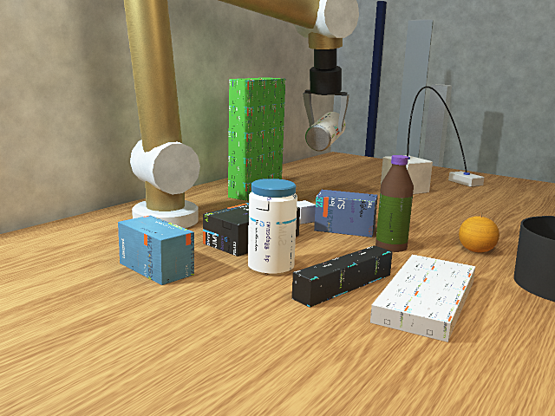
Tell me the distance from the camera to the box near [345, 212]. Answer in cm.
110.4 centimetres

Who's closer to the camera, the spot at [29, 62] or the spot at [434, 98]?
the spot at [29, 62]

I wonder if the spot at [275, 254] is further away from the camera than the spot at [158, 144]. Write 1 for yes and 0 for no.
0

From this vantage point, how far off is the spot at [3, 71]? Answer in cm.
100.7 centimetres

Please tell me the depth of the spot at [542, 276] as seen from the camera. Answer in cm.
84.1 centimetres

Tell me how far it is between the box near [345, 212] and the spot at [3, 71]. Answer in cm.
70.0 centimetres

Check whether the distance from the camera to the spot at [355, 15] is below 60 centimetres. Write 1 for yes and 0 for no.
0

